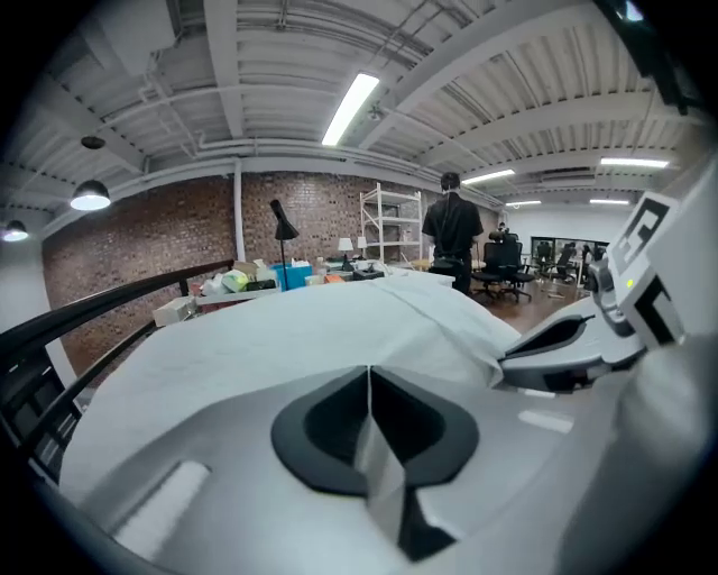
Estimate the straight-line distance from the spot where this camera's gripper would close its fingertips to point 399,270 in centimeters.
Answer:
144.8

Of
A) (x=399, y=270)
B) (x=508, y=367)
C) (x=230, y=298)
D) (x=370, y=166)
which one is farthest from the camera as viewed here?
(x=370, y=166)

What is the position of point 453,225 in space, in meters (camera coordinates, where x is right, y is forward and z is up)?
(0.745, 1.271, 0.484)

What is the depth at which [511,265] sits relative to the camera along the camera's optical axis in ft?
7.954

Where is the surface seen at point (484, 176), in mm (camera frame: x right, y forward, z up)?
(2505, 2753, 2225)

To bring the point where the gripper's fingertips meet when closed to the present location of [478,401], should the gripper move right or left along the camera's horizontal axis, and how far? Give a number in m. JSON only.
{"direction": "right", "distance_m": 0.045}

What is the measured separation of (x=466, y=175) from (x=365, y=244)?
378.7cm

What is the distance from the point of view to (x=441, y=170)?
12.191ft

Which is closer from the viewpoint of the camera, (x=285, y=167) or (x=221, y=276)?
(x=221, y=276)

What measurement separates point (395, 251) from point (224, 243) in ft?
10.505

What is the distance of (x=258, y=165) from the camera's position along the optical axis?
7.077 ft

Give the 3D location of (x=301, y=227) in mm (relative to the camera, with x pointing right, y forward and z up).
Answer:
(-1050, 2687, 947)

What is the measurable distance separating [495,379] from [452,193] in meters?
1.584

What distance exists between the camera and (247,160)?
2.052 m

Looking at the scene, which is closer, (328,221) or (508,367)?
(508,367)

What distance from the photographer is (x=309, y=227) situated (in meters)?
2.743

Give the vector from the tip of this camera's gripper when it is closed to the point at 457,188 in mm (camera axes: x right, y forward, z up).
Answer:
(808, 1152, 889)

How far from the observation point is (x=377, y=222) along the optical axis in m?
2.908

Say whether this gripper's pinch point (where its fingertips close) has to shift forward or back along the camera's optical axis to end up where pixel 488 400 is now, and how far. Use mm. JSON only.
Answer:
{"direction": "back", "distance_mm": 51}

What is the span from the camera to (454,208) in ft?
4.072

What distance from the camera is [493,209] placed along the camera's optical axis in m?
4.847

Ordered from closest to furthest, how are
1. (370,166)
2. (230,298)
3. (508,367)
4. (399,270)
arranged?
(508,367) < (230,298) < (399,270) < (370,166)

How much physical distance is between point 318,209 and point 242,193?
1.272 metres

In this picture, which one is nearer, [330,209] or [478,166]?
[330,209]

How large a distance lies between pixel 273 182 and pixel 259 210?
52.1 centimetres

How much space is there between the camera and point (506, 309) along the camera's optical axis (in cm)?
225.6

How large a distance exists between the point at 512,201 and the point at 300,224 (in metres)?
6.303
